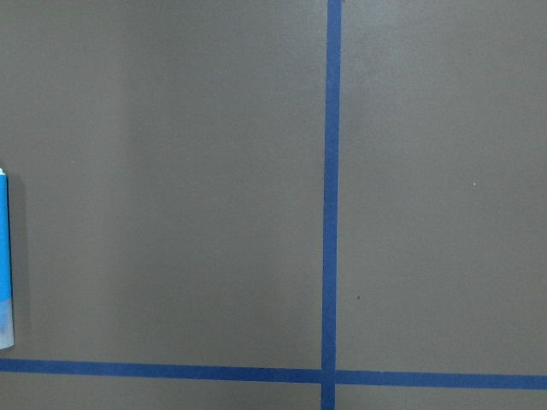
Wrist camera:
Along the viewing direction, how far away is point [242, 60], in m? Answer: 0.291 m
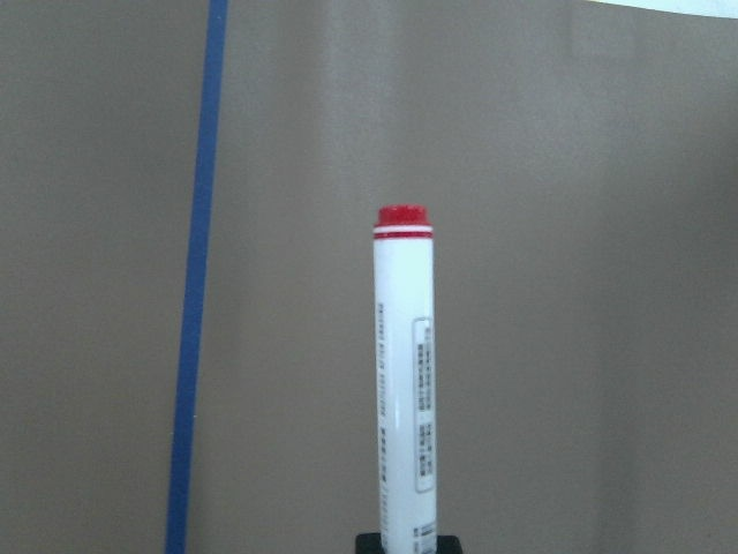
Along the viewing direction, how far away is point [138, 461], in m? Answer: 0.270 m
